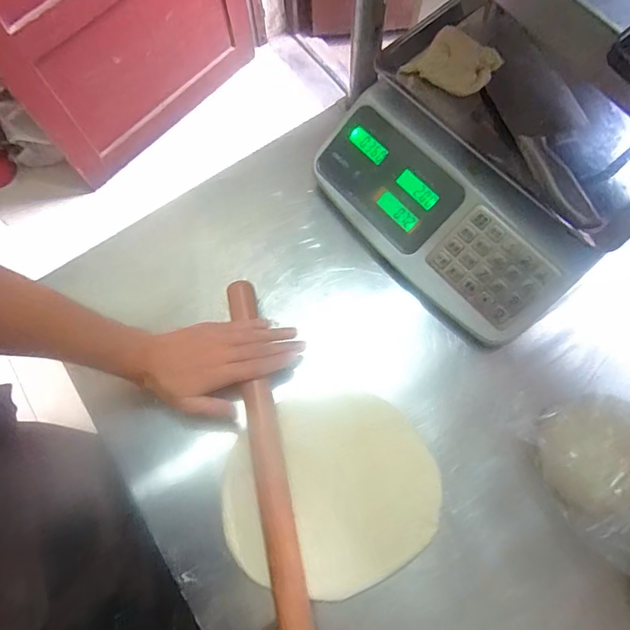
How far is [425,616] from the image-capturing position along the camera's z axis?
1.486ft

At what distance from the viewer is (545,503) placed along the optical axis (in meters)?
0.48

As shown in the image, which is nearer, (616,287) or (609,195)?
(609,195)

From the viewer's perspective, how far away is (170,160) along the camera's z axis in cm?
157.9

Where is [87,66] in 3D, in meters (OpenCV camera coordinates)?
(-0.614, -0.672, 1.232)

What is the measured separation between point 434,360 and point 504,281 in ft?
0.38

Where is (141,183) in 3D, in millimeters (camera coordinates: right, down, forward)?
(-593, -450, 1562)

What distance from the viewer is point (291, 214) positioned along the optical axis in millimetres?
595

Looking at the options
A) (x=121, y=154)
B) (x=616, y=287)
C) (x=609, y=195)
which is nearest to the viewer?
(x=609, y=195)

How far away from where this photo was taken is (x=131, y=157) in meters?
1.52

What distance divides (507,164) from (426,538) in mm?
392

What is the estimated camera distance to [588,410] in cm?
44.5

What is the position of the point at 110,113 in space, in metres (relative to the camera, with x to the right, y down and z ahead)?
(-0.614, -0.605, 1.370)

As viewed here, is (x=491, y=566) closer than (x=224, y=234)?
Yes

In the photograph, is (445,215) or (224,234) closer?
(445,215)

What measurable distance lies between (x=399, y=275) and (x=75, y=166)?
1.37 metres

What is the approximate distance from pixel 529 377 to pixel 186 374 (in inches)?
14.54

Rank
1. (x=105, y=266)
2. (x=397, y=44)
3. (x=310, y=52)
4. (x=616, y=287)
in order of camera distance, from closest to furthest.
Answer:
(x=397, y=44), (x=105, y=266), (x=616, y=287), (x=310, y=52)

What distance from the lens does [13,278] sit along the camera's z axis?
35.4cm

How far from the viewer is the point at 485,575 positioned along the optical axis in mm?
464

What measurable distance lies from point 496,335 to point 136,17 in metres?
1.31

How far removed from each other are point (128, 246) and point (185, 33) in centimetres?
111.4

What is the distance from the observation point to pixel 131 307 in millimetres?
553
